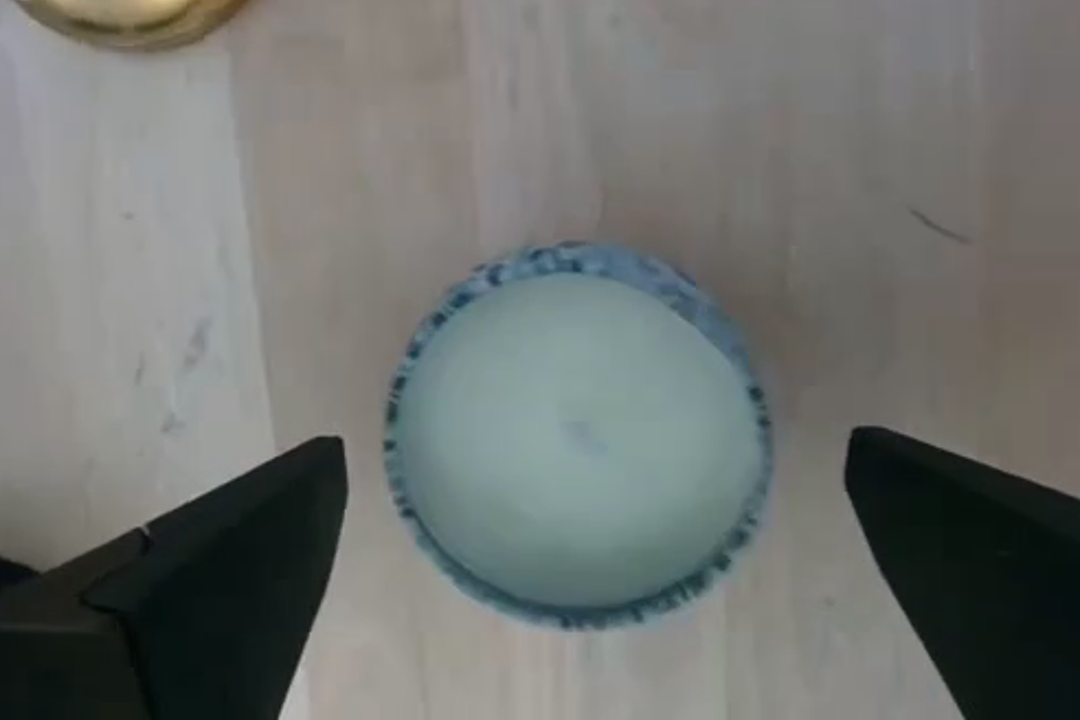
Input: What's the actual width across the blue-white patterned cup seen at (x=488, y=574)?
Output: roughly 57 millimetres
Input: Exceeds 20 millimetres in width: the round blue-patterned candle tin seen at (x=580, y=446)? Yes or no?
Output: yes
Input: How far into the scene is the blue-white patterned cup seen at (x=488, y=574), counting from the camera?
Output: roughly 115 millimetres
